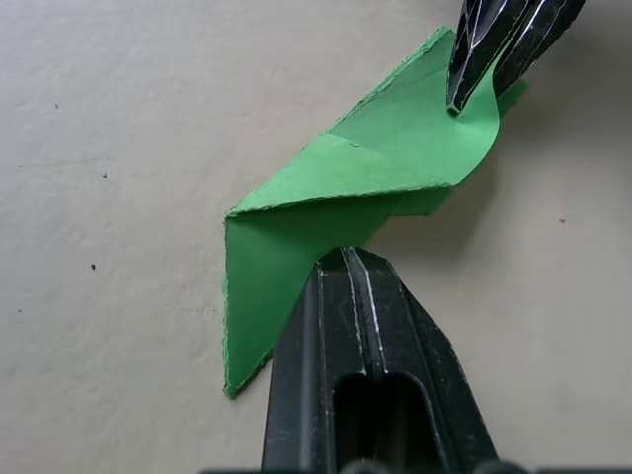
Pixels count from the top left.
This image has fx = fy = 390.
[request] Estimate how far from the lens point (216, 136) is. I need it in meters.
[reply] Roughly 0.118 meters from the viewpoint.
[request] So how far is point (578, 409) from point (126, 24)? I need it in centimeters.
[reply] ~18.0 centimeters
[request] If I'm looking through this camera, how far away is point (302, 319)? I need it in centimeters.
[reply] Point (302, 319) sits about 7.1 centimeters away.
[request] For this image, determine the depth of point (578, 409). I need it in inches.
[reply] The camera is 4.0 inches from point (578, 409).
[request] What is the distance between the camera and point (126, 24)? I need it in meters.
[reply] I'd say 0.130 meters.
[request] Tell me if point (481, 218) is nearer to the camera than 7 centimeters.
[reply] no
